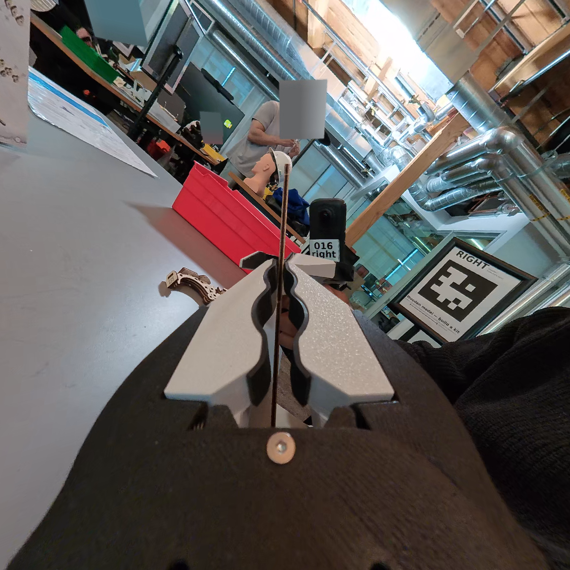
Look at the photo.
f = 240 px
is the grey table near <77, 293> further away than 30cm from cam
No.
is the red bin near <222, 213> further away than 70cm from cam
No.
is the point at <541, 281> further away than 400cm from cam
No.
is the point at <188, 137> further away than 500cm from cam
No.
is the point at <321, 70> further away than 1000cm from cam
No.
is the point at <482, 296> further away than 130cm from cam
No.
